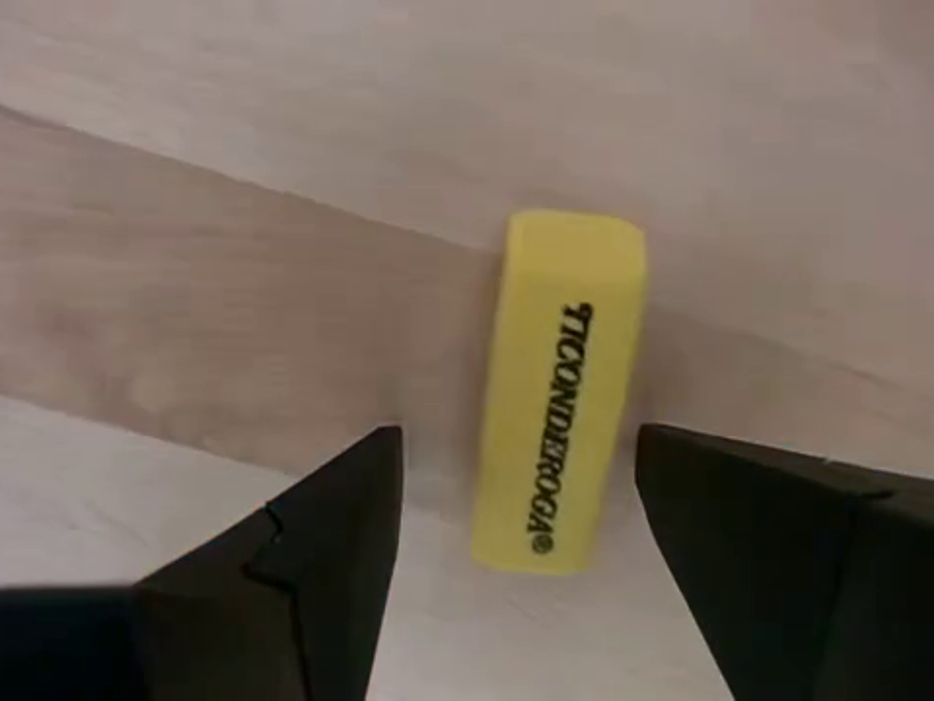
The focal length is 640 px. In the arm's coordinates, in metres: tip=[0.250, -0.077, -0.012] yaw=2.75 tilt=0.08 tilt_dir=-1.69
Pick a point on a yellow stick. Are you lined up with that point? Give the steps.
Yellow stick: at (563, 413)
Spot straight below the gripper: (529, 455)
Offset right in the picture ≈ 0.005 m
Offset up in the picture ≈ 0.011 m
Picture right, in the arm's axes = (cos(yaw), sin(yaw)) = (cos(2.75), sin(2.75)) = (-0.924, 0.382)
Picture up, in the arm's axes = (-sin(yaw), cos(yaw)) = (-0.382, -0.924)
Move = offset right * picture right + offset up * picture up = 0.005 * (-0.924, 0.382) + 0.011 * (-0.382, -0.924) = (-0.009, -0.008) m
New position = tip + move = (0.250, -0.077) + (-0.009, -0.008) = (0.241, -0.085) m
Length of the move = sqrt((-0.009)^2 + (-0.008)^2) = 0.012 m
Lined up (within 0.02 m)? 0.012 < 0.02, so yes
